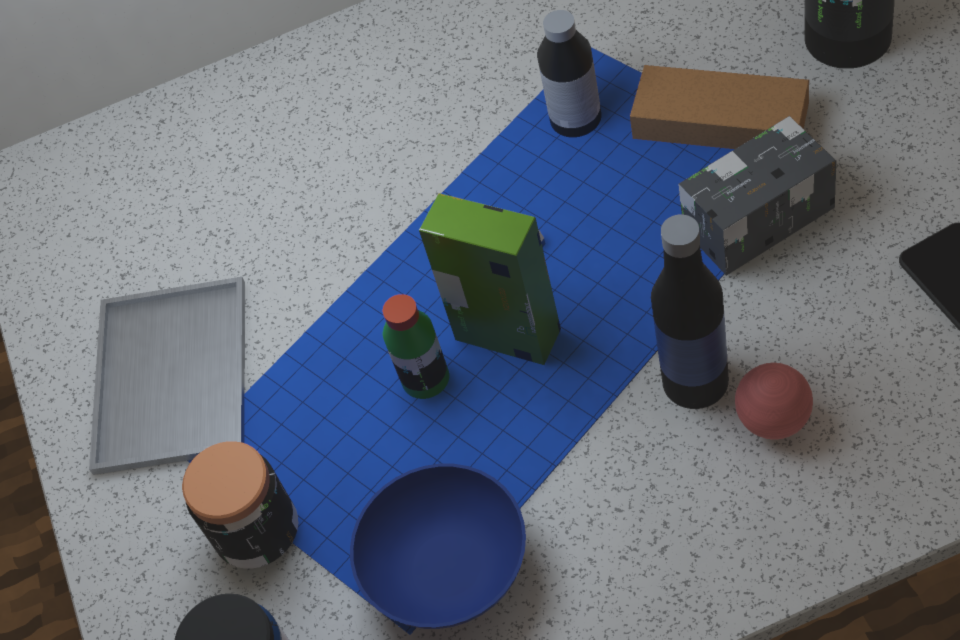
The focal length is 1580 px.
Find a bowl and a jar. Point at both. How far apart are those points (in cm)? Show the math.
Bowl: at (438, 546), depth ≈ 138.1 cm
Jar: at (240, 504), depth ≈ 132.4 cm
Difference in the image plane ≈ 17.0 cm
Depth difference = 138.1 - 132.4 = 5.7 cm
Distance = √(difference in the image plane² + depth difference²) = √(17.0² + 5.7²) = 17.9 cm
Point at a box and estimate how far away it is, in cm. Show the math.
Pixel: (759, 194)
Opposite edges: (734, 150), (788, 236)
Apparent size = √((788 - 734)² + (236 - 150)²) = 102 px
Actual size ≈ 9.8 cm
Distance from the camera = focal length · actual size / apparent size = 1580 · 9.8 / 102 = 151.8 cm
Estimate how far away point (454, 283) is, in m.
1.408
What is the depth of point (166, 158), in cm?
169.3
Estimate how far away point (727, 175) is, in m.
1.463
